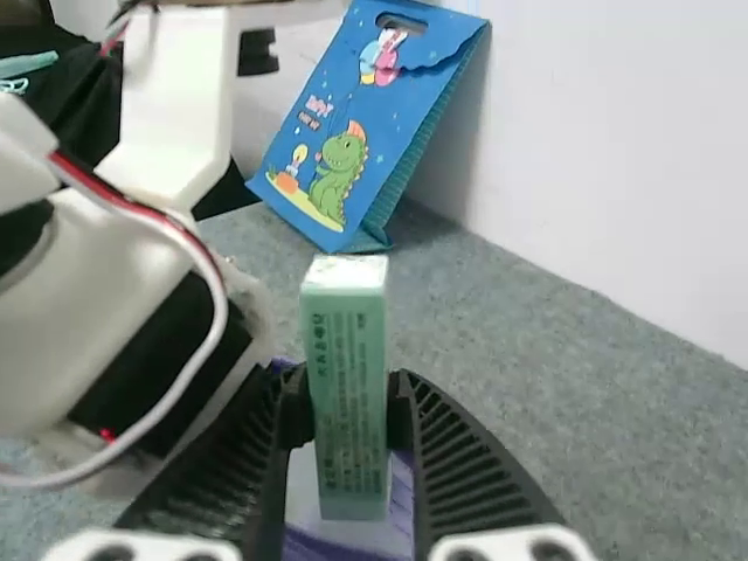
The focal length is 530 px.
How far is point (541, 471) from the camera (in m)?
0.342
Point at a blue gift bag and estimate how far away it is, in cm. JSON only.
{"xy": [362, 130], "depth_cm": 55.5}
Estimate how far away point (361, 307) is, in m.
0.107
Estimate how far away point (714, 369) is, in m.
0.420
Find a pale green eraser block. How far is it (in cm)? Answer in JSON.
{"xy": [344, 316], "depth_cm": 10.8}
